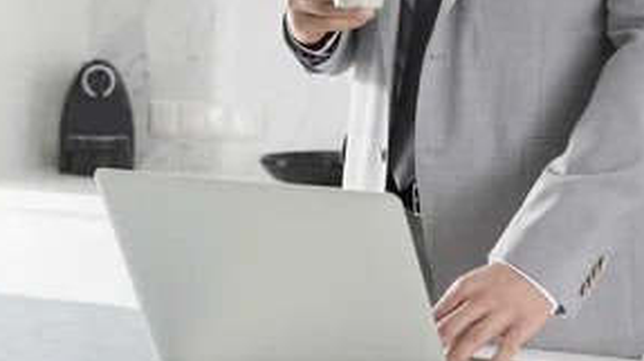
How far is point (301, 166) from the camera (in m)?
3.784
